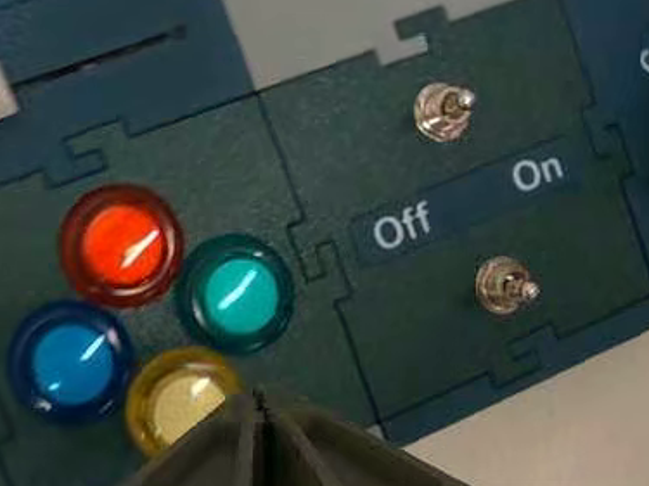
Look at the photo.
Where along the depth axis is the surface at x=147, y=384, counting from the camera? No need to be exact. 8 inches
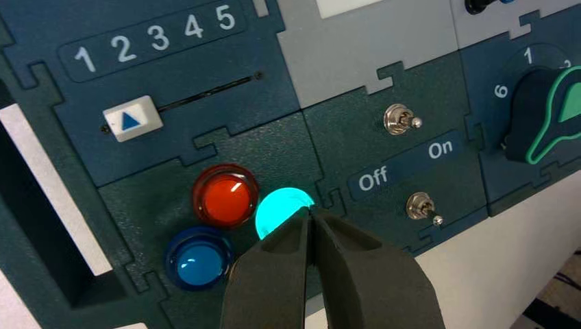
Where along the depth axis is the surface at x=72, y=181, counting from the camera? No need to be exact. 5 inches
